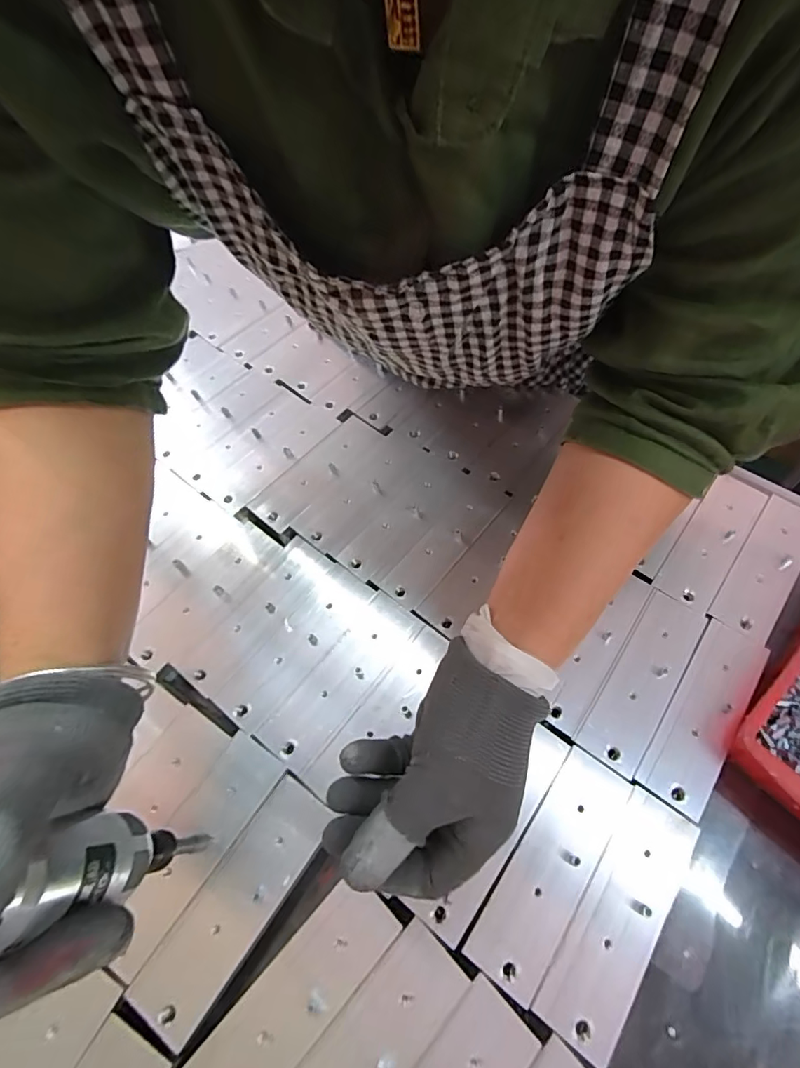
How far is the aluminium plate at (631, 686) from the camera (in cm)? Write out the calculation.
Edges: (687, 606), (602, 761)
Real size ≈ 12.0 cm
Size in the image = √((687 − 602)² + (761 − 606)²) = 177 px
Focal length ≈ 490 px
Distance from the camera = focal length × real size / size in the image = 490 × 12.0 / 177 = 33.2 cm
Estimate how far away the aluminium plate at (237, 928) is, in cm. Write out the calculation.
Edges: (312, 795), (150, 1028)
Real size ≈ 15.9 cm
Size in the image = √((312 − 150)² + (1028 − 795)²) = 284 px
Distance from the camera = focal length × real size / size in the image = 490 × 15.9 / 284 = 27.4 cm
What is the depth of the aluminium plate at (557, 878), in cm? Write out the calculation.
Edges: (606, 767), (492, 981)
Real size ≈ 13.8 cm
Size in the image = √((606 − 492)² + (981 − 767)²) = 242 px
Distance from the camera = focal length × real size / size in the image = 490 × 13.8 / 242 = 27.9 cm
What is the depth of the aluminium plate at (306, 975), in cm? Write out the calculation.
Edges: (378, 897), (234, 1067)
Real size ≈ 11.5 cm
Size in the image = √((378 − 234)² + (1067 − 897)²) = 223 px
Distance from the camera = focal length × real size / size in the image = 490 × 11.5 / 223 = 25.3 cm
